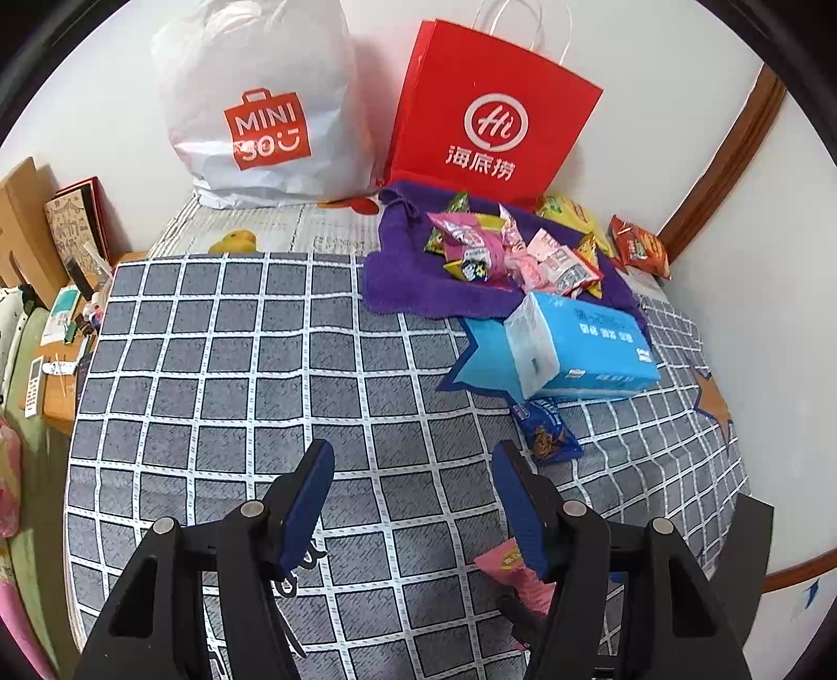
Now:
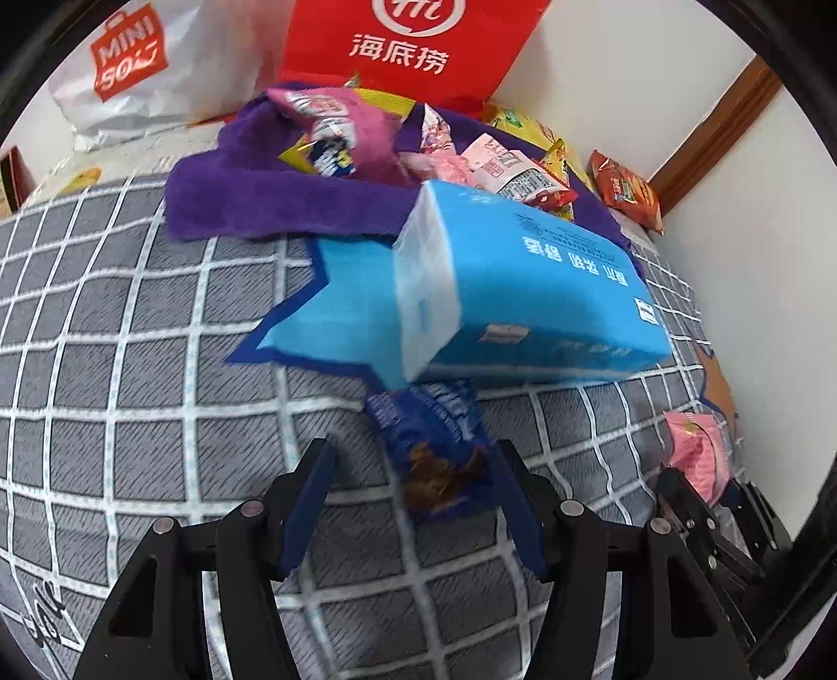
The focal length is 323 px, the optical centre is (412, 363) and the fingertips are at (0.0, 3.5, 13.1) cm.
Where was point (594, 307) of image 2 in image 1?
[614, 357]
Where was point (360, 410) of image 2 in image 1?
[507, 413]
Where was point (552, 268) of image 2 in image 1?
[593, 340]
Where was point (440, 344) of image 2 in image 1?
[547, 380]
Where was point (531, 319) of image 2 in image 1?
[586, 366]
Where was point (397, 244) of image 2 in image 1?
[508, 323]
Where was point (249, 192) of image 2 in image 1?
[433, 291]
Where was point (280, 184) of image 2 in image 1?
[452, 289]
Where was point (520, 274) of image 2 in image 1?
[580, 344]
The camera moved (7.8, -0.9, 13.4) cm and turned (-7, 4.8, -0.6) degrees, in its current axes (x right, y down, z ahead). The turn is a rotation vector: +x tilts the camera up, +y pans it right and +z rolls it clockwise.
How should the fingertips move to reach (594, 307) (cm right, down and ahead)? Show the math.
In image 1: (614, 357)
Lens distortion: too large to triangulate
Depth by eye: about 12.9 cm
Right of the camera: about 8.3 cm
Down from the camera: about -2.5 cm
From the fingertips = (right, down, depth) - fingertips = (8.3, -2.5, 12.9) - (0.0, 3.5, 13.1) = (8.3, -6.0, -0.2) cm
Between the fingers? no
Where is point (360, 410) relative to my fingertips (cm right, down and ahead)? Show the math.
In image 1: (507, 413)
Lens distortion: small
Corrected for the turn = (507, 413) rotated by (7, -4.8, 0.6) degrees = (477, 373)
Shift in x = 477 - 360 = 117 px
Pixels from centre = 477 - 412 = 65 px
Depth = (focal length * move right - pixels from centre * move ahead) / shift = (323 * 7.8 - 65 * 13.4) / 117 = (2519.4 - 871) / 117 = 1648.4 / 117 = 14.1 cm
Right of the camera = (x - centre x) * depth / focal length = (360 - 412) * 14.1 / 323 = -2.3 cm
Down from the camera = (y - centre y) * depth / focal length = (410 - 363) * 14.1 / 323 = 2.1 cm
From the fingertips = (right, down, depth) - fingertips = (-2.3, 2.1, 14.1) - (0.0, 3.5, 13.1) = (-2.3, -1.4, 1.0) cm
Between the fingers? maybe
